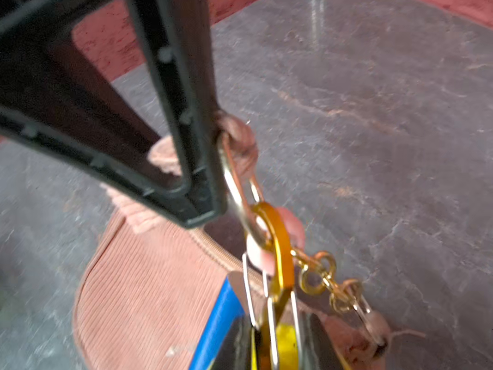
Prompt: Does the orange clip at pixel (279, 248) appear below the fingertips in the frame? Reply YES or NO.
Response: NO

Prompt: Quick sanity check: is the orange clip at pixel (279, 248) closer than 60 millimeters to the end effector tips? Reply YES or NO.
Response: YES

